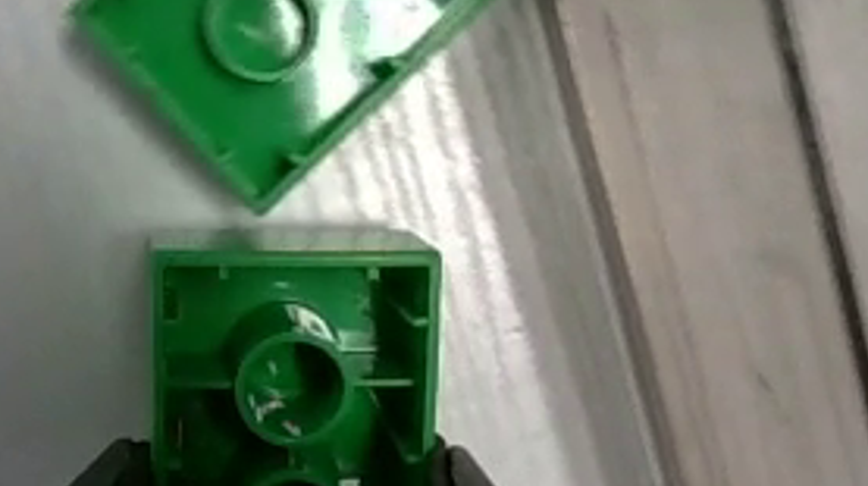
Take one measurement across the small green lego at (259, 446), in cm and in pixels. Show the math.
Actual size ≈ 3.2 cm
Edge pixels: (155, 446), (430, 446)
Size in the image = 430 − 155 = 275 px
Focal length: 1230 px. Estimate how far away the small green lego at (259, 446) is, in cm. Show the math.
Distance = focal length × actual size ÷ size in the image = 1230 × 3.2 ÷ 275 = 14.3 cm
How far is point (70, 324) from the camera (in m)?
0.154
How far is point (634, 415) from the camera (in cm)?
16.7
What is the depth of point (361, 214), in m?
0.157
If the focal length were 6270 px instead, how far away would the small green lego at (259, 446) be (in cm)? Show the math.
Distance = focal length × actual size ÷ size in the image = 6270 × 3.2 ÷ 275 = 73.0 cm
